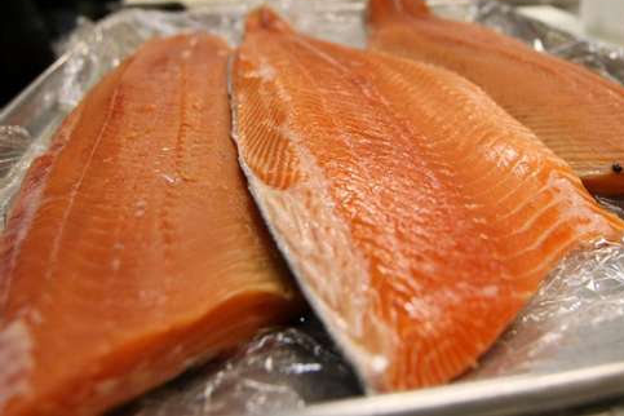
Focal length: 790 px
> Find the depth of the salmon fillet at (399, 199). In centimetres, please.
It's about 56.5 centimetres away.
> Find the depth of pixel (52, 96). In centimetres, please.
It's about 86.1 centimetres away.
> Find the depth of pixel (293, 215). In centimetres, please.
It's about 55.3 centimetres away.
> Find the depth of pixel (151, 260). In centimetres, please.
It's about 53.3 centimetres away.
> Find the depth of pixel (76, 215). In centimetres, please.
It's about 55.8 centimetres away.
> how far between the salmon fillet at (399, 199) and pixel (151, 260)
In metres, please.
Just about 0.176 metres.
